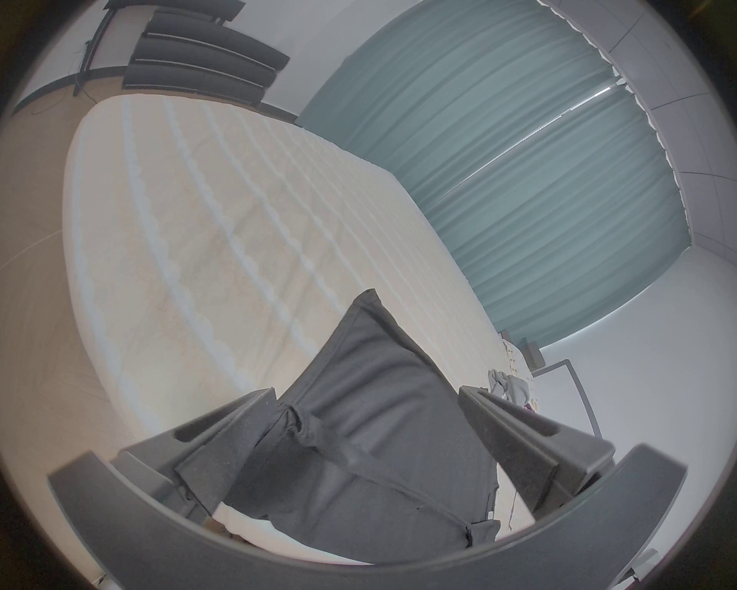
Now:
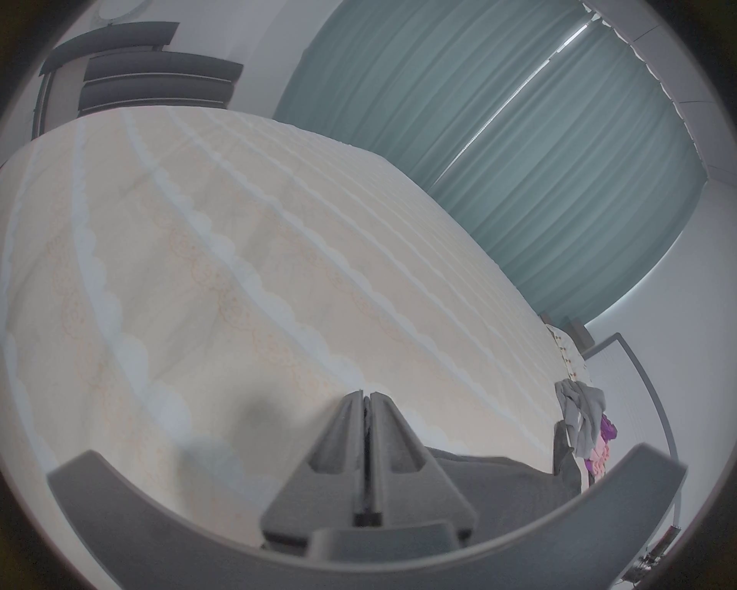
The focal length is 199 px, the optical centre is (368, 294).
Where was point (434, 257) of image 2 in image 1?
[412, 261]
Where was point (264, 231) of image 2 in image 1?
[339, 231]
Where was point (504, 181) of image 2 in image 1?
[490, 214]
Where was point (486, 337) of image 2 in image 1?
[433, 310]
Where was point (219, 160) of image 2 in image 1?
[310, 183]
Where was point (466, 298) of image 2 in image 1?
[426, 288]
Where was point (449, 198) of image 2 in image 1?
[440, 219]
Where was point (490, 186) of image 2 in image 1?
[477, 215]
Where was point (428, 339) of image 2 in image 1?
[398, 294]
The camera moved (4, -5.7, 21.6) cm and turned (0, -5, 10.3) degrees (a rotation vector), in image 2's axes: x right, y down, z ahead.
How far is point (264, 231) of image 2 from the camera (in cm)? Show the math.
Same point in image 1: (339, 231)
Lens distortion: too large to triangulate
Depth by eye ≈ 14.3 cm
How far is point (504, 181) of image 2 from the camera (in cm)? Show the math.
Same point in image 1: (490, 214)
Lens distortion: too large to triangulate
Depth by eye ≈ 103.4 cm
